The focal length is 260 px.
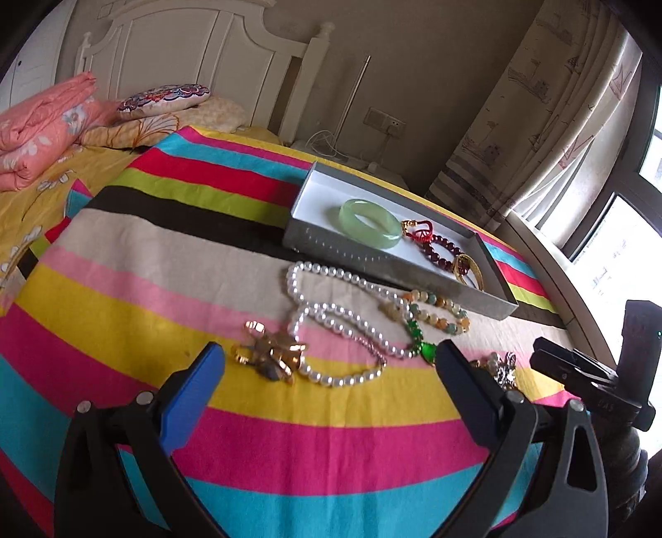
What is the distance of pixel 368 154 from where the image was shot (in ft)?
3.463

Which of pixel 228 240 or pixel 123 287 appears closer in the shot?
pixel 123 287

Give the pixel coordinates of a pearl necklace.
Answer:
(344, 315)

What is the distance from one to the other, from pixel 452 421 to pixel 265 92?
3.807ft

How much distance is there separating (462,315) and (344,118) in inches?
37.26

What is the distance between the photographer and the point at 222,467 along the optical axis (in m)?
0.092

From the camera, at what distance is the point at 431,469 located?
12.1 cm

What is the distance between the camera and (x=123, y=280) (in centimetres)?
14.0

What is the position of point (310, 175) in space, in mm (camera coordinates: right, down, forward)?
(-26, -130, 324)

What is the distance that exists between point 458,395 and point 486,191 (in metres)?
0.911

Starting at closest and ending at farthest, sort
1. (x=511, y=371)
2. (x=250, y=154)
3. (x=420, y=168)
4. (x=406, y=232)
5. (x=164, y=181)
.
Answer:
(x=511, y=371) → (x=164, y=181) → (x=406, y=232) → (x=250, y=154) → (x=420, y=168)

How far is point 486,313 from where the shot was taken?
10.31 inches

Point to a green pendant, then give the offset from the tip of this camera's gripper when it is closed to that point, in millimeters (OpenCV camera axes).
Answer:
[426, 351], offset (79, 29, 61)

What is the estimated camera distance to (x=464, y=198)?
2.649ft

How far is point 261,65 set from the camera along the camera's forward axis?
29.79 inches

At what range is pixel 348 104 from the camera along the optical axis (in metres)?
0.850

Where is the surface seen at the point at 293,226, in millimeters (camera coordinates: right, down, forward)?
(-30, -38, 208)

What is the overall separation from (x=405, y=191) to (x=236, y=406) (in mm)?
471

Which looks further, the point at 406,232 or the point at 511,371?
the point at 406,232
